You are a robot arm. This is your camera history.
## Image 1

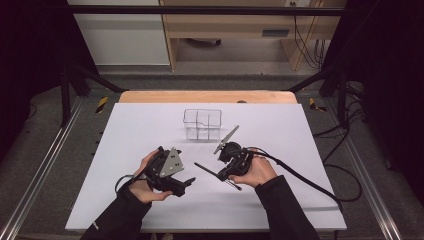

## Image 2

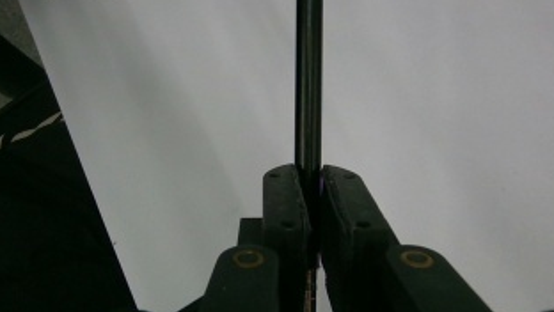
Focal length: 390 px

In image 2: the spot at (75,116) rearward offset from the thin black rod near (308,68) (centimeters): 14.4
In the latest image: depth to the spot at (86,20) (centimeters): 24.4
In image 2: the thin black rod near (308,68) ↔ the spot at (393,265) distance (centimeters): 4.8
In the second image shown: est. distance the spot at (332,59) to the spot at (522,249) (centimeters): 13.3
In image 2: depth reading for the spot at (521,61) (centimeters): 19.4
